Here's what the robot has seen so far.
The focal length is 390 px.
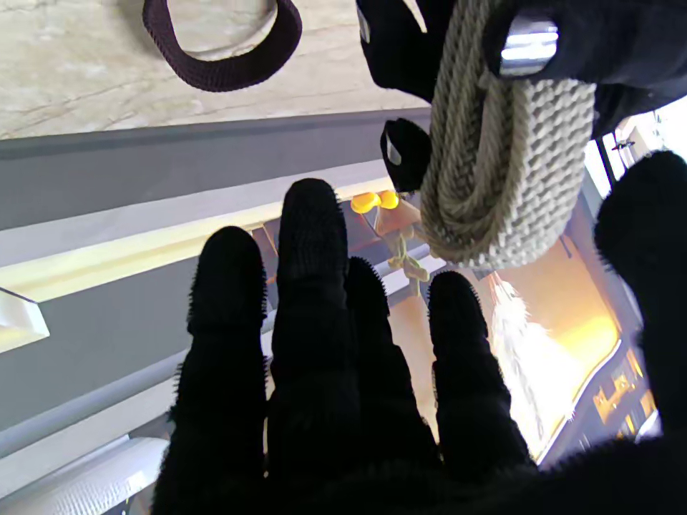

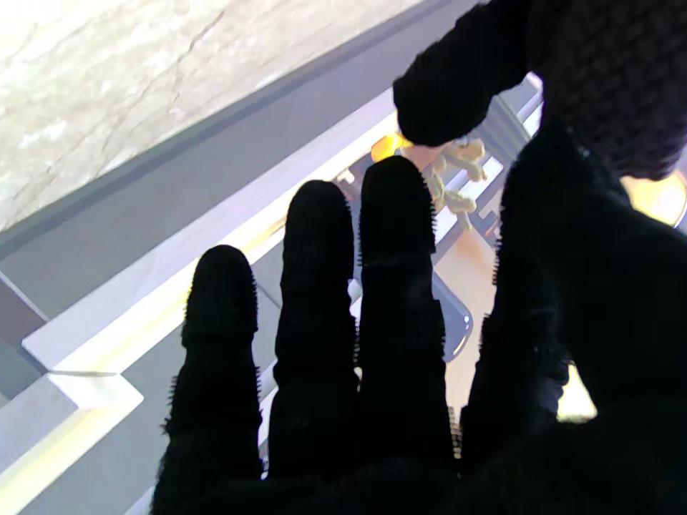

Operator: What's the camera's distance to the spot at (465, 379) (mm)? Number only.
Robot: 459
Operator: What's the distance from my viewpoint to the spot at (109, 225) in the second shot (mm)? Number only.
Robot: 387
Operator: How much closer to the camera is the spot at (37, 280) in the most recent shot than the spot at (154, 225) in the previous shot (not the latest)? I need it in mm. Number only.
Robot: 64
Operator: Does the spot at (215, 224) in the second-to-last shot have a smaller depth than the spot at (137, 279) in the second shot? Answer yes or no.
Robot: no
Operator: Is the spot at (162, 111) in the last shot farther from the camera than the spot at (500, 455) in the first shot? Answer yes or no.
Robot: yes
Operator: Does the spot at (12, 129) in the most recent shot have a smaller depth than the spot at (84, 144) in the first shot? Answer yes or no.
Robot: yes
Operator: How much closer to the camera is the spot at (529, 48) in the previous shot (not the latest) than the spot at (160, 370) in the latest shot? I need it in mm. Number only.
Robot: 271
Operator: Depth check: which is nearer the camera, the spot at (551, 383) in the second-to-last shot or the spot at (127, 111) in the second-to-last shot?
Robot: spot at (127, 111) in the second-to-last shot
